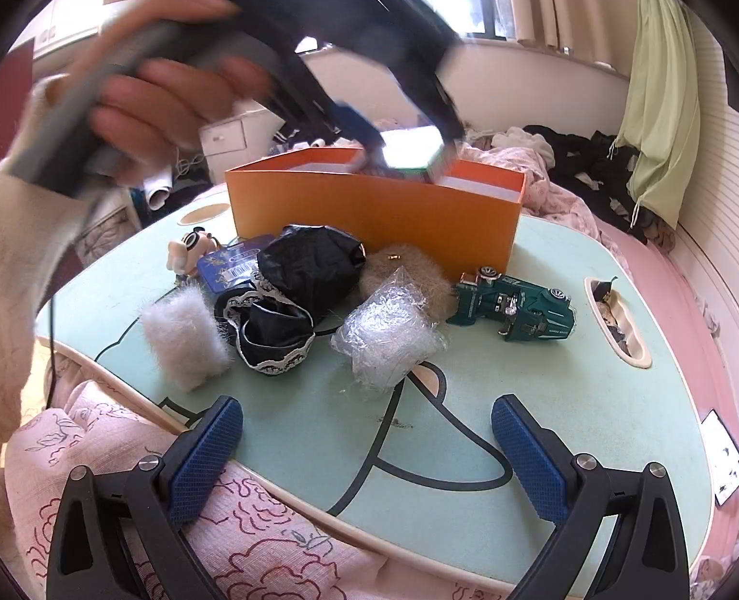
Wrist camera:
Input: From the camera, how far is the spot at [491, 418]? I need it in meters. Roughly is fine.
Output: 0.11 meters.
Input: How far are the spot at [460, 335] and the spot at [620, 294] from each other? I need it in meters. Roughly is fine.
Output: 0.17 meters.
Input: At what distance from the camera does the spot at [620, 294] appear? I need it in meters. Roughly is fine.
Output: 0.19 meters.
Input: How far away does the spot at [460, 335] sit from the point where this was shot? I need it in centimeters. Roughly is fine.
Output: 15 centimeters.
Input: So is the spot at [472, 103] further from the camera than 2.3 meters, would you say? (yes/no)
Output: No.
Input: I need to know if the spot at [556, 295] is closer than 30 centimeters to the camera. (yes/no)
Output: Yes.
